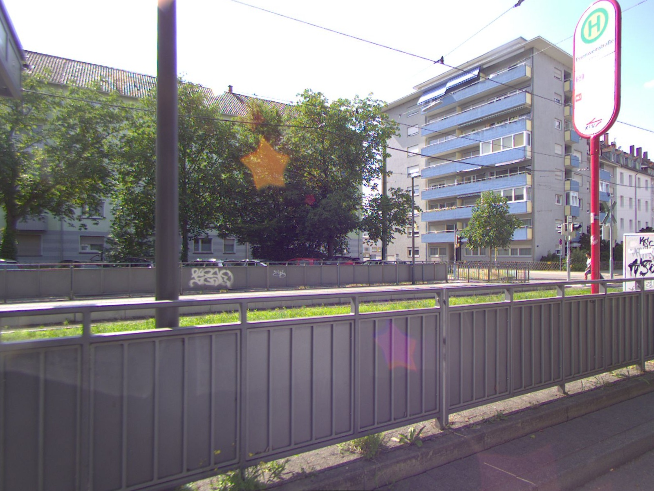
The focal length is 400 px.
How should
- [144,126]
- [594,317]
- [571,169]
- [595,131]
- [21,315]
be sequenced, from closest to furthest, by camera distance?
1. [144,126]
2. [594,317]
3. [595,131]
4. [21,315]
5. [571,169]

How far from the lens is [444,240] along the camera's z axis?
165 feet

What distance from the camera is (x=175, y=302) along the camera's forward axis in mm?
10466

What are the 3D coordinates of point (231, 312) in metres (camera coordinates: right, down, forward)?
(-2.27, 1.54, 9.73)

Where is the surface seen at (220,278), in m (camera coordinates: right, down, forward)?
(-3.49, 1.06, 13.49)

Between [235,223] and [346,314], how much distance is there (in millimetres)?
16074

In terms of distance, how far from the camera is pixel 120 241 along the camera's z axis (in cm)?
2377

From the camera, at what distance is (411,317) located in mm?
8770

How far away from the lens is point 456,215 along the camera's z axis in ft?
161

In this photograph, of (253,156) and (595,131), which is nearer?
(595,131)

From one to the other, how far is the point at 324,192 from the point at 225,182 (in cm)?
642

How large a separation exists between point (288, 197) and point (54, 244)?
2097cm

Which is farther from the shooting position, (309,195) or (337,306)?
(309,195)

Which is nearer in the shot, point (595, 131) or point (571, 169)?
point (595, 131)

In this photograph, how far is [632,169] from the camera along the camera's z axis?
58.9 metres

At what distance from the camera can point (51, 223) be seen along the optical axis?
108 ft

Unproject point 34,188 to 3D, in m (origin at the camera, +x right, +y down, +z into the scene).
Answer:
(-14.76, -2.78, 21.10)

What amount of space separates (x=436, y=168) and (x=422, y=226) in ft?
25.5

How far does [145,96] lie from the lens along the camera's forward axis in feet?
6.69

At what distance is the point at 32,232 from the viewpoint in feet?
106

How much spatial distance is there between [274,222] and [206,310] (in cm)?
1466

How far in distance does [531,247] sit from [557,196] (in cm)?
805

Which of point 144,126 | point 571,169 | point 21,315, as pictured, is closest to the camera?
point 144,126
